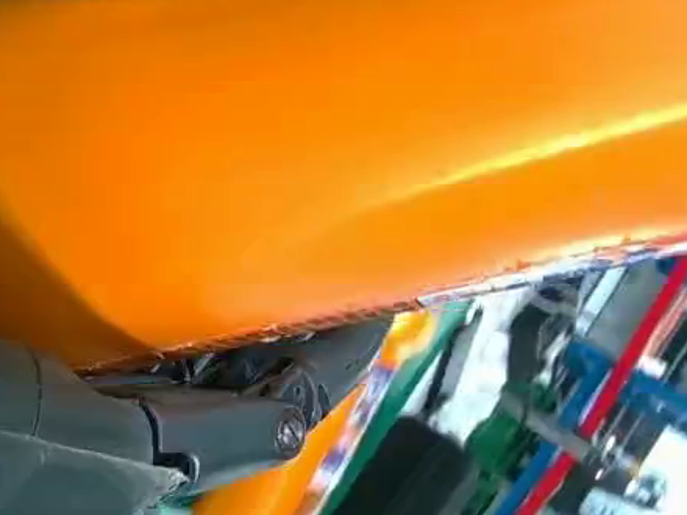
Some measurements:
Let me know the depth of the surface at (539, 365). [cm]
116.0 cm

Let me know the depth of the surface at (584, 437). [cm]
245.7 cm

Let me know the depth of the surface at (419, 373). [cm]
80.1 cm

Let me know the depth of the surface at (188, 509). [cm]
50.5 cm

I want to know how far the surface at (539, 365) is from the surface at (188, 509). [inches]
30.9 in

